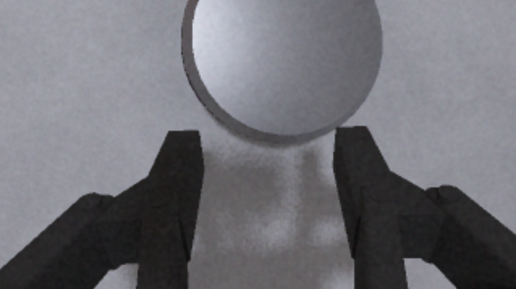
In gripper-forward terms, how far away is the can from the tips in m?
Looks like 0.061 m.

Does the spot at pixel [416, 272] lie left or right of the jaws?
Right.

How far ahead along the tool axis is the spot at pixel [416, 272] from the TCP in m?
0.040 m from the fingertips.

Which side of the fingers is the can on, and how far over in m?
Best guess: 0.007 m to the right.

